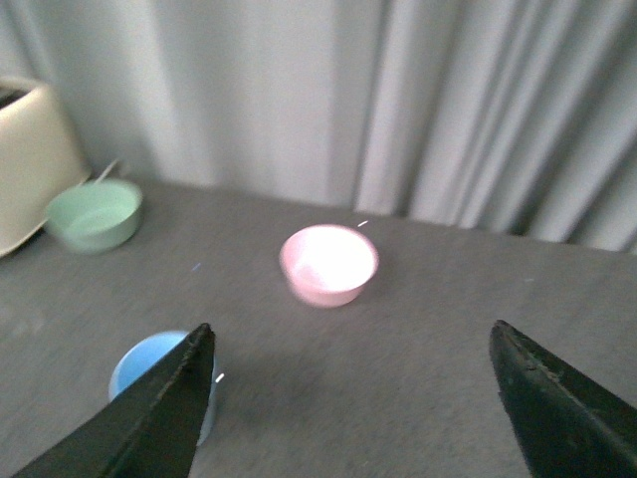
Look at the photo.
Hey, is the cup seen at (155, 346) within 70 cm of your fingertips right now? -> yes
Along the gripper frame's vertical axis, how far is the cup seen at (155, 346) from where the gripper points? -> down by 17.7 cm
